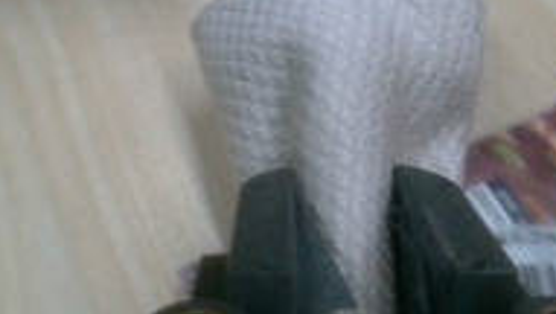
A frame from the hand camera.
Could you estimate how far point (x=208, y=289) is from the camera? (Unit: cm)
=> 7.8 cm
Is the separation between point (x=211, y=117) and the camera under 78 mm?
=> No
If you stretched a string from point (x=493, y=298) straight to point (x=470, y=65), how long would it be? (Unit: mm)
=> 47 mm
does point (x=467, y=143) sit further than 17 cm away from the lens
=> No
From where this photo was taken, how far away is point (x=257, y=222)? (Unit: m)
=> 0.080 m
